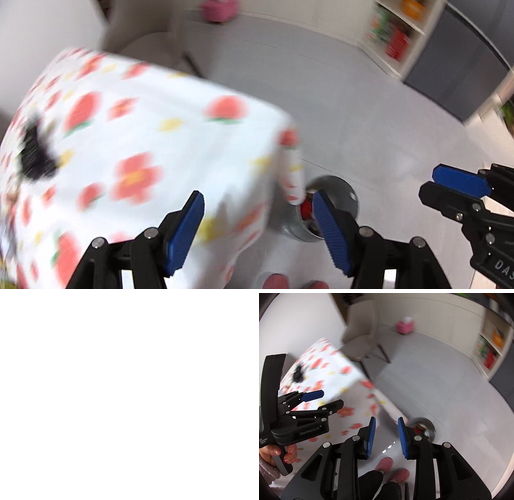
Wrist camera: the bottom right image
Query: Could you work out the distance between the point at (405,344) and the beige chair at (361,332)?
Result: roughly 759 mm
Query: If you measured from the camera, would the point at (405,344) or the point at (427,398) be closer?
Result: the point at (427,398)
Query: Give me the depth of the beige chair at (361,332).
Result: roughly 981 mm
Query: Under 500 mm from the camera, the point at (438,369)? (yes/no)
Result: no
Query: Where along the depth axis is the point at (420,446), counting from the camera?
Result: roughly 67 mm
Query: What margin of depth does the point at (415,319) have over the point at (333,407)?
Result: roughly 1185 mm
